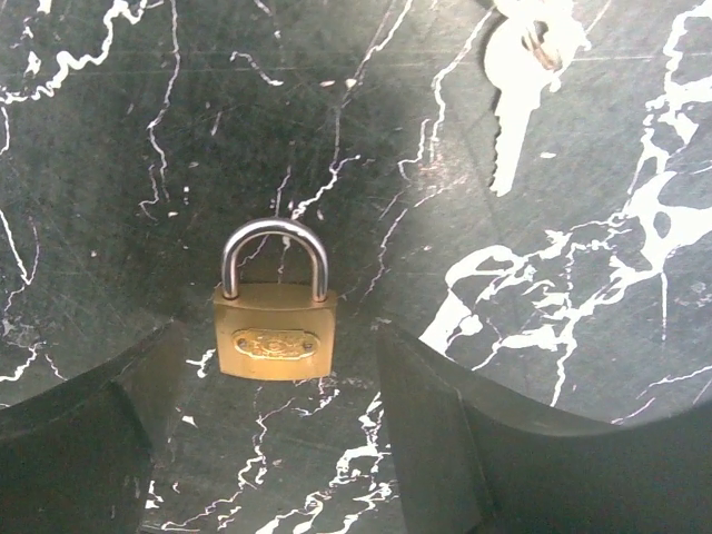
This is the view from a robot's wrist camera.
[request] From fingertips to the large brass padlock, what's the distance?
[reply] 0.008 m
